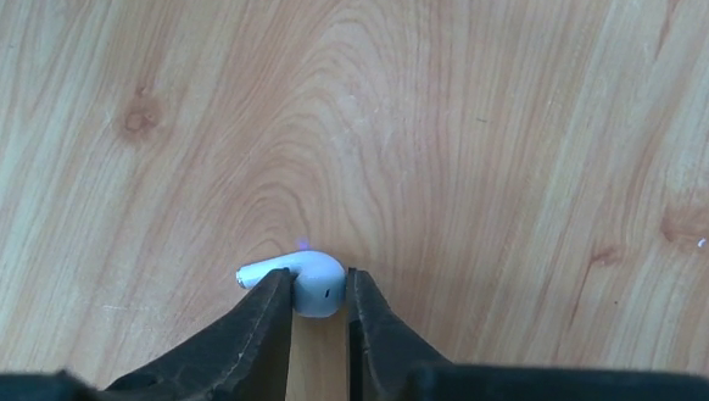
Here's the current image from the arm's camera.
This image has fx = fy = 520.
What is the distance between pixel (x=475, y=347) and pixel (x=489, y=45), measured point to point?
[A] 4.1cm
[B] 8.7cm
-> B
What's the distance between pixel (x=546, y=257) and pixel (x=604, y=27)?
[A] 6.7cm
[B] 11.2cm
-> A
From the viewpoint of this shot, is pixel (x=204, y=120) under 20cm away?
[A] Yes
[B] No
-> A
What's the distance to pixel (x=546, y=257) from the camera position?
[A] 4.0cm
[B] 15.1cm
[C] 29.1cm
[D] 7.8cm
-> B
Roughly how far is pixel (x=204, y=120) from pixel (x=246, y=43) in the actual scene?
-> 2.6cm
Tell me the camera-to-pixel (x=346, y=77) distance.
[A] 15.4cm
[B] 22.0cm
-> A
